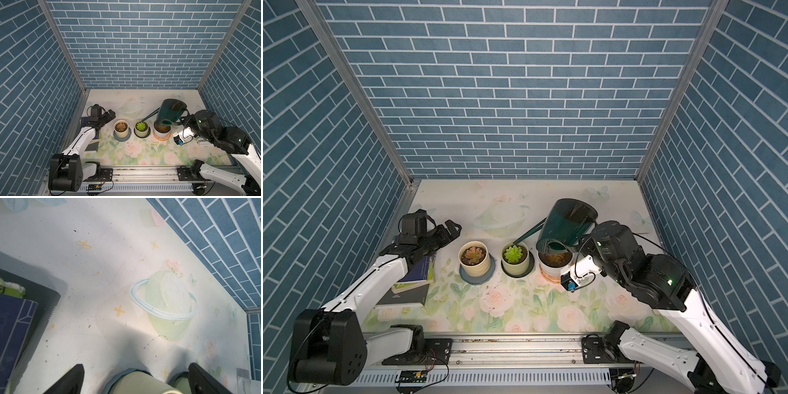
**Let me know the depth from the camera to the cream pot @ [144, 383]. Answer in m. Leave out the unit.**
0.154

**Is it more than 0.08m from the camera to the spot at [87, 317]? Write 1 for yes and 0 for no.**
1

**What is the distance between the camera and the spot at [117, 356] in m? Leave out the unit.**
0.206

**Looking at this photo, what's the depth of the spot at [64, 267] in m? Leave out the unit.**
0.197

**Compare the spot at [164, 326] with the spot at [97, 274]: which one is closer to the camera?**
spot at [97, 274]

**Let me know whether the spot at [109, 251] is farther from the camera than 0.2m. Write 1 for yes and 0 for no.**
1

